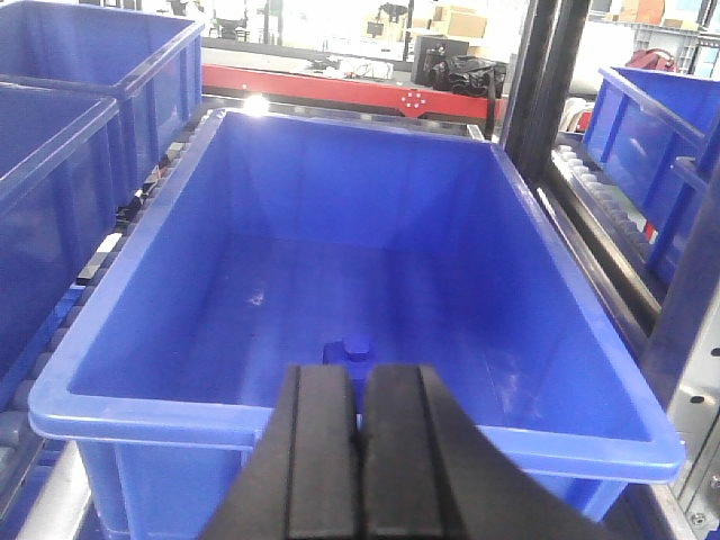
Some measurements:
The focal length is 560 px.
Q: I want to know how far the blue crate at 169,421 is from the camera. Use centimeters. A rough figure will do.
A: 29 centimeters
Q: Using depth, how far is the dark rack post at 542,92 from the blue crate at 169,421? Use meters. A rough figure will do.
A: 0.87 meters
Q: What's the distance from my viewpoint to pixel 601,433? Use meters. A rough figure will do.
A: 0.36 meters
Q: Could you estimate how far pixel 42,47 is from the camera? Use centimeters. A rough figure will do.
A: 106 centimeters
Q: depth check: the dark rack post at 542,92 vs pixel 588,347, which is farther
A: the dark rack post at 542,92
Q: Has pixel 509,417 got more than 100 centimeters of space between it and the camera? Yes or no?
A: no
